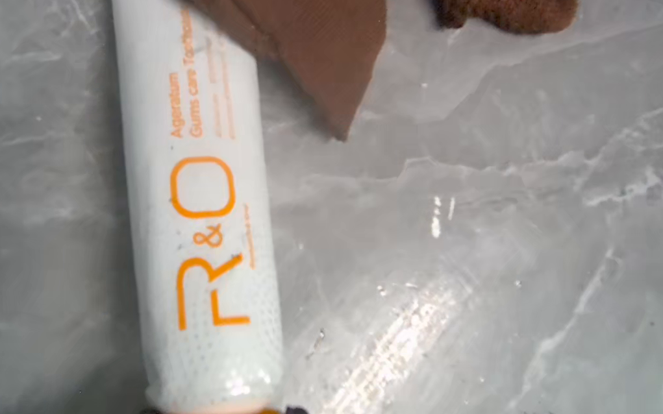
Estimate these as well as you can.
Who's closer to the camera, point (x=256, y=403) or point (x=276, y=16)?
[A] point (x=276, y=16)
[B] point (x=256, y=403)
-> [B]
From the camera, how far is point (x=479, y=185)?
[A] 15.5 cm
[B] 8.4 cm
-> [A]
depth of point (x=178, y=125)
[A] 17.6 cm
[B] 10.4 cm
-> [B]
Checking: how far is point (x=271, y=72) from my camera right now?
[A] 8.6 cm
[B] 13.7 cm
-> [B]
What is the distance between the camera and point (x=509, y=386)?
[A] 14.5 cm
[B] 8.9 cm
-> [A]
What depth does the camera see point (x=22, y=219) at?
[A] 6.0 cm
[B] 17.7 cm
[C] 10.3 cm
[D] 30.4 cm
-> [C]
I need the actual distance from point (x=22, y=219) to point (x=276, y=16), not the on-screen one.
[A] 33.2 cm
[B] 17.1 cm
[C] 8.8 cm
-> [C]
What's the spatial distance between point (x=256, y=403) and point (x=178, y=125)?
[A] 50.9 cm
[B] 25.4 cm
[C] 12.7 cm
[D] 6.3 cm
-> [D]
